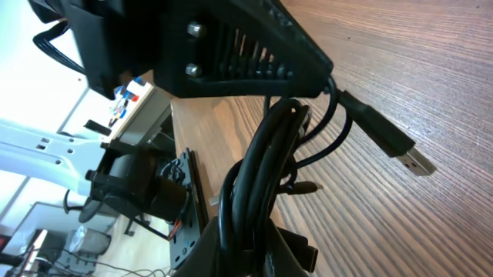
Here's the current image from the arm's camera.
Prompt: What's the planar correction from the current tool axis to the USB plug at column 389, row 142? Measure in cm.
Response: You'd move 6.1 centimeters right and 2.6 centimeters up.

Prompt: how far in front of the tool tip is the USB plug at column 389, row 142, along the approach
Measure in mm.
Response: That'd be 23 millimeters.

